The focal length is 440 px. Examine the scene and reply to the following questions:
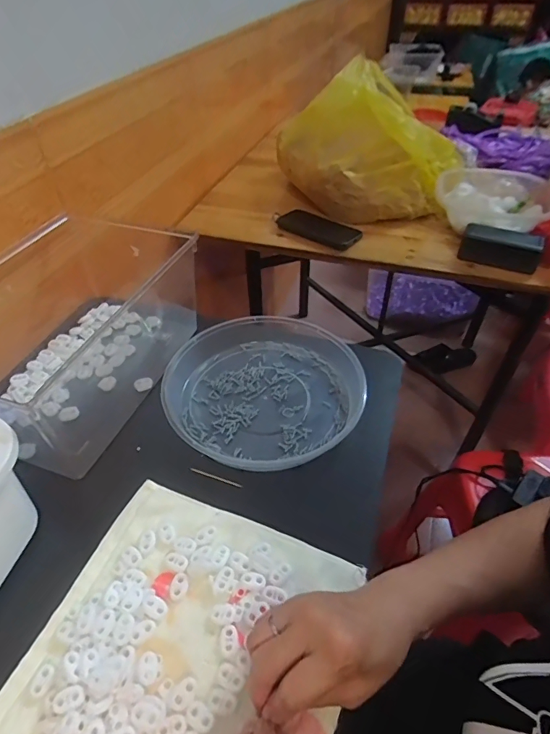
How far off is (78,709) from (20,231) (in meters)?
0.530

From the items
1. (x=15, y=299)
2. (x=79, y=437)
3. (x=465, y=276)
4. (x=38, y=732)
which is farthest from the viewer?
(x=465, y=276)

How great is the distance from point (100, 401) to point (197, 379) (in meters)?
0.121

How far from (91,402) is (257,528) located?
26.7 centimetres

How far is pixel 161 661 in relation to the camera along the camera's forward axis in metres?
0.346

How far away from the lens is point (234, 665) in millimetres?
341

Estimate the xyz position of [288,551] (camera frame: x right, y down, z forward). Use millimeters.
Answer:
(12, 171, 406)

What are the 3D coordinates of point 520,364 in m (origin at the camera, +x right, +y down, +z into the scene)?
(0.732, -0.008, 1.308)

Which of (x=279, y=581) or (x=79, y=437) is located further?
(x=79, y=437)

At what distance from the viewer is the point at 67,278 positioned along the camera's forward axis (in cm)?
65.9

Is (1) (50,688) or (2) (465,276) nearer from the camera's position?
(1) (50,688)

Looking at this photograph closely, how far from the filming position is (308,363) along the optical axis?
1.940ft

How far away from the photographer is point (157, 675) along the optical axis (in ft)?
1.113

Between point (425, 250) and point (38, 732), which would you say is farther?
point (425, 250)

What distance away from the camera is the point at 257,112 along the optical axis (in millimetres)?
1338

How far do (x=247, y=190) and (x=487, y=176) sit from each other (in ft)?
1.809

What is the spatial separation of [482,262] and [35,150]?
0.730 metres

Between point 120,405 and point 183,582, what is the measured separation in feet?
0.788

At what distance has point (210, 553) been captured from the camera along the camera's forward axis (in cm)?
40.2

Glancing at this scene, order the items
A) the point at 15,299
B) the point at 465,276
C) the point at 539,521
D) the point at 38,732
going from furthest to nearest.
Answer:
the point at 465,276 → the point at 15,299 → the point at 539,521 → the point at 38,732

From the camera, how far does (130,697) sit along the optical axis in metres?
0.323

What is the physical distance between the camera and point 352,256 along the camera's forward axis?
2.733 feet

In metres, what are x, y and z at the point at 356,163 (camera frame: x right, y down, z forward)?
(0.163, -0.407, 0.881)
